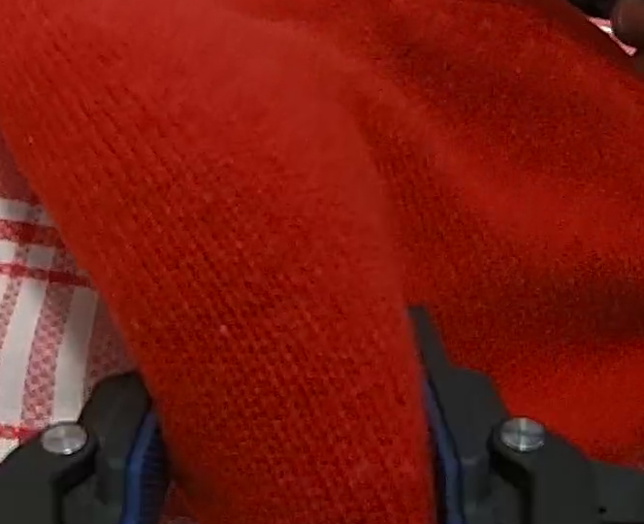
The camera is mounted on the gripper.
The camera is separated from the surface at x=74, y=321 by 14 cm.
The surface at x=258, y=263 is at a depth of 10 cm.
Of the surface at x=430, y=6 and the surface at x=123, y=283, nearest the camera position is the surface at x=123, y=283.
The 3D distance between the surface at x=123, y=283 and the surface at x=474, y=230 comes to 8 cm.
